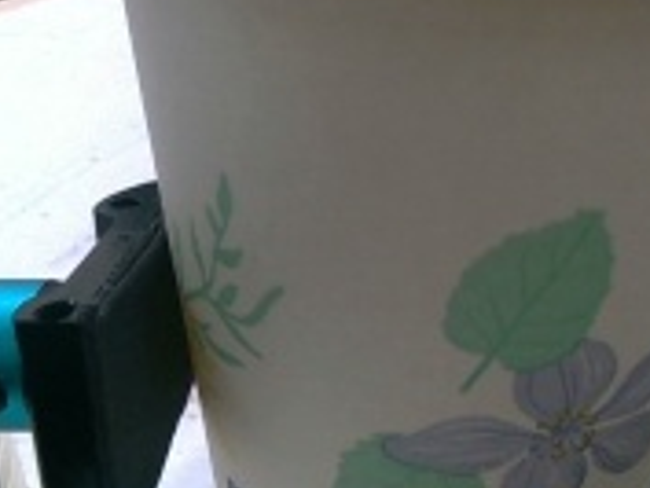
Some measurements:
- Please tell me the depth of the point at (x=152, y=262) as seen from the camera. No need to be exact.
- 0.08 m
- What's the distance from my viewpoint to the point at (x=16, y=321)? No need to be exact.
- 0.08 m
- How far is the point at (x=648, y=383) from the point at (x=266, y=133)? No need to be exact.
- 0.04 m
- What is the direct line distance between the point at (x=152, y=262) and the point at (x=167, y=97)? No need to be exact.
- 0.02 m
